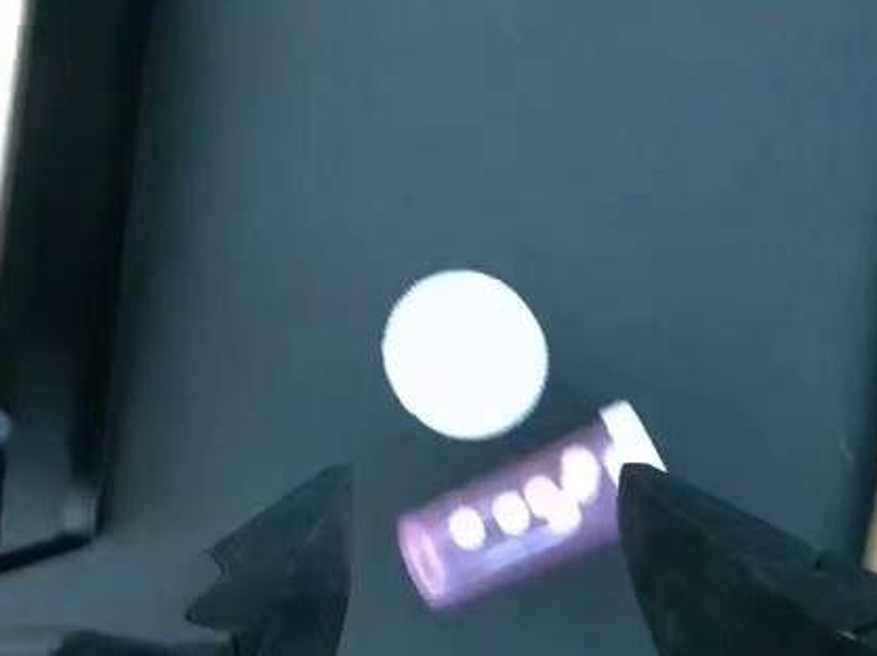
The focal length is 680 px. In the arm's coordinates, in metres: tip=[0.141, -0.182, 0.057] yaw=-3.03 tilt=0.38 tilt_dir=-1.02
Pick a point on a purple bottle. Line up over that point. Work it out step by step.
Purple bottle: at (512, 520)
Going straight down, the gripper lands at: (504, 439)
Gap right in the image ≈ 0.003 m
Gap up in the image ≈ -0.018 m
Image right, in the arm's axes = (cos(yaw), sin(yaw)) = (cos(-3.03), sin(-3.03)) = (-0.994, -0.111)
Image up, in the arm's axes = (-sin(yaw), cos(yaw)) = (0.111, -0.994)
Move = gap right × image right + gap up × image up = 0.003 × (-0.994, -0.111) + (-0.018) × (0.111, -0.994) = (-0.005, 0.018) m
New position = tip + move = (0.141, -0.182) + (-0.005, 0.018) = (0.136, -0.164) m
Length of the move = √((-0.005)² + 0.018²) = 0.019 m
Lined up already (within 0.02 m)? 0.019 < 0.02, so yes
